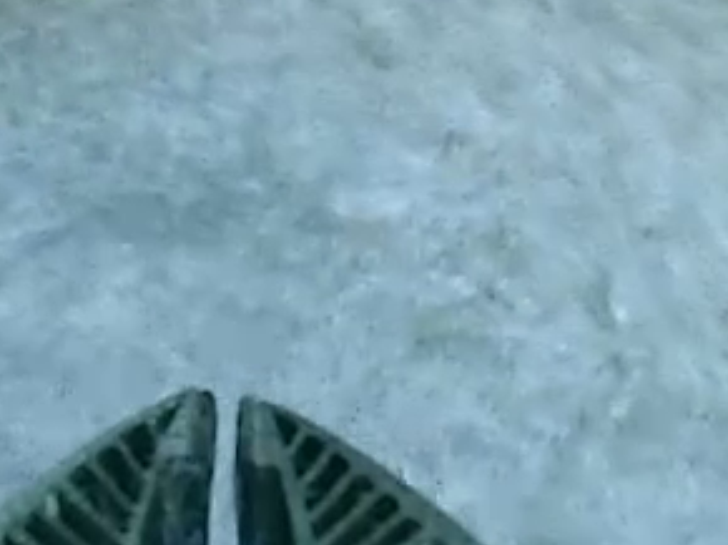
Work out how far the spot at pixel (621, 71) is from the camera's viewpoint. 8.5 inches
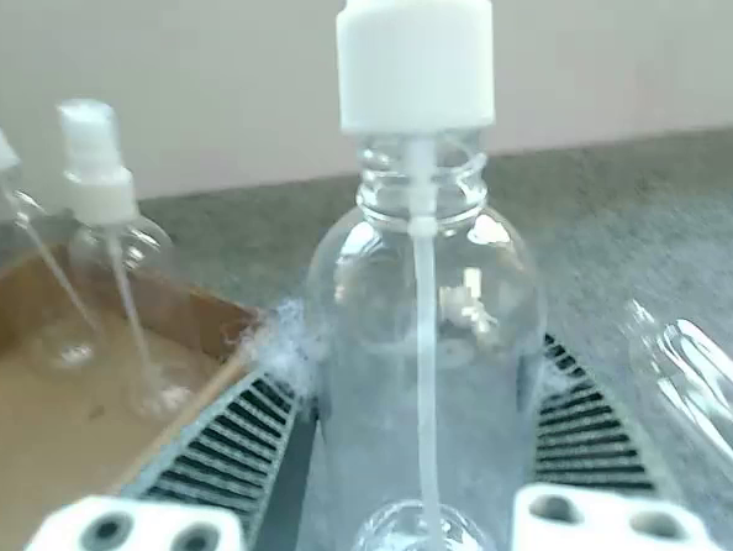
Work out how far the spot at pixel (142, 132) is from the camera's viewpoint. 15.9 inches
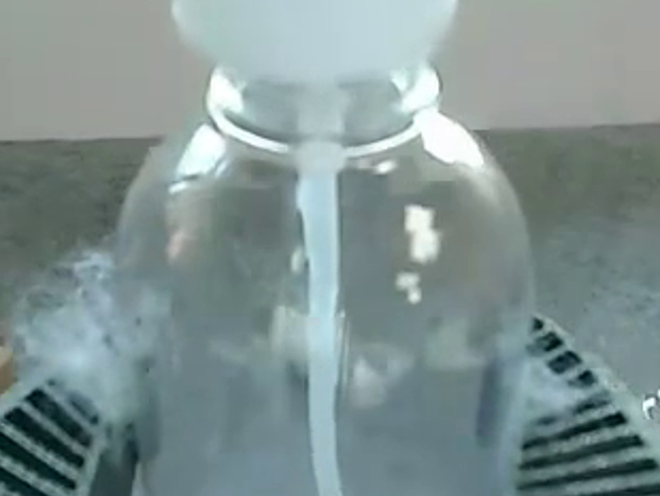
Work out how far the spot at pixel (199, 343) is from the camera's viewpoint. 4.0 inches
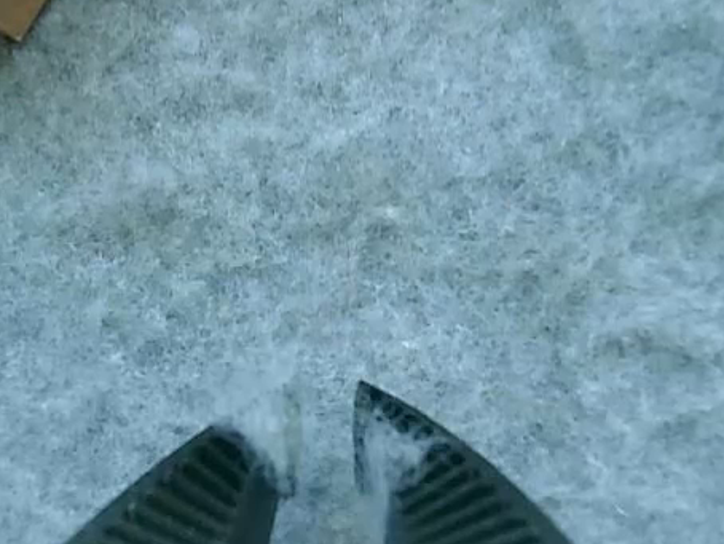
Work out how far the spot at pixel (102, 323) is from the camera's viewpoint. 5.5 inches
